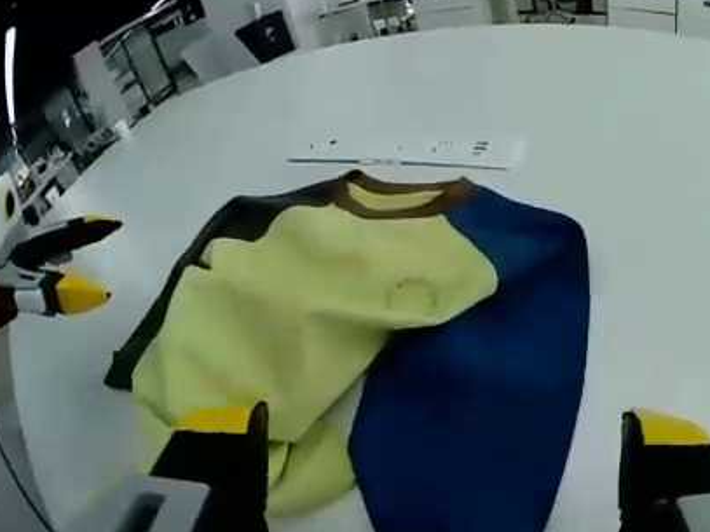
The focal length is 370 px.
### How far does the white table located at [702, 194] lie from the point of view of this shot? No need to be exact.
8 inches.

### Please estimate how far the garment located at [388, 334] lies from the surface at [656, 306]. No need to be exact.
7 inches.

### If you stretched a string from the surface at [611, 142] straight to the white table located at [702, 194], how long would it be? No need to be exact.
5 inches.

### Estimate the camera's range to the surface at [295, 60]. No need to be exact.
40 inches.

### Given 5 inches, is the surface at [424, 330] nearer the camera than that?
No.

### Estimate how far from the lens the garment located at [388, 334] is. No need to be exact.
9 inches.

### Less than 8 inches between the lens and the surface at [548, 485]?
Yes.

